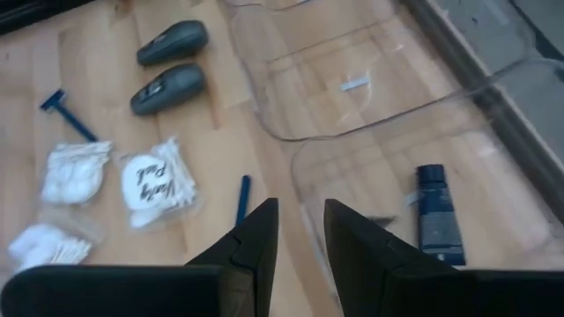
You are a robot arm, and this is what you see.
**Find the depth of pixel x=320, y=280. Reply in plain English.**
I'd say 30.3 cm.

**What is the true 3D distance from pixel x=519, y=62 to pixel x=121, y=210? Reply in plain English.**
Around 52.5 cm.

**Let me check the distance from pixel x=496, y=47 to pixel x=308, y=202. Reply in plain English.**
About 30.5 cm apart.

**Pixel x=121, y=210: more than 20 cm from the lens or not?**
yep

**How far away does pixel x=519, y=62 sit from the point where this was shot? Reply in plain English.**
About 34.5 cm from the camera.

